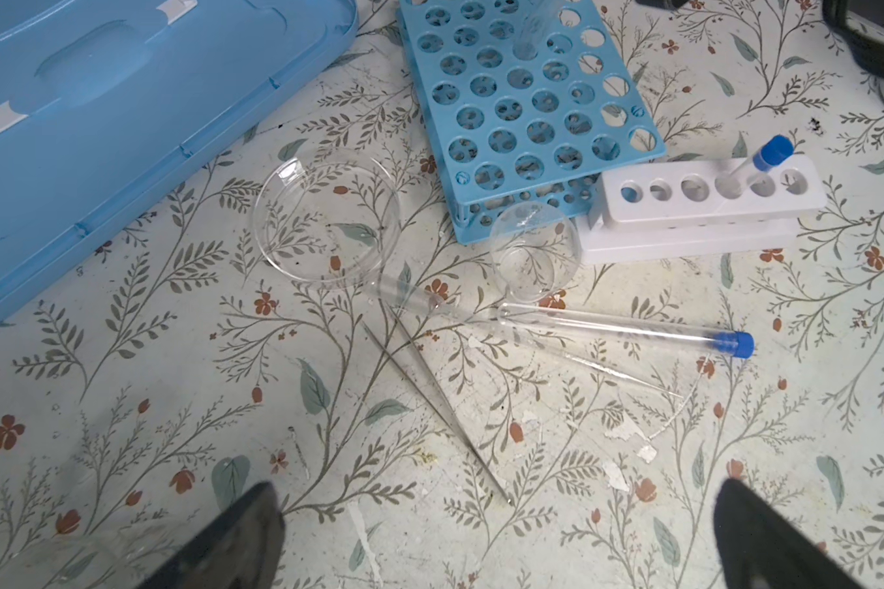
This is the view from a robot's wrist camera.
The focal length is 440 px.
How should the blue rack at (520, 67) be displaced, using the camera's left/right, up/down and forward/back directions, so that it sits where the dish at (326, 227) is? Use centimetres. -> Left: 12.9 centimeters, down: 9.3 centimeters, forward: 1.9 centimeters.
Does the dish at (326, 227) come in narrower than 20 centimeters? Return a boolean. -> True
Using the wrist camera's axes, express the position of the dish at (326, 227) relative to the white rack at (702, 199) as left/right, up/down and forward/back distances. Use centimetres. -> Left: 24.1 centimeters, down: 1.5 centimeters, forward: 2.5 centimeters.
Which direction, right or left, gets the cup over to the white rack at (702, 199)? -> Right.
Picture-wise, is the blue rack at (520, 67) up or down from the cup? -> Up.
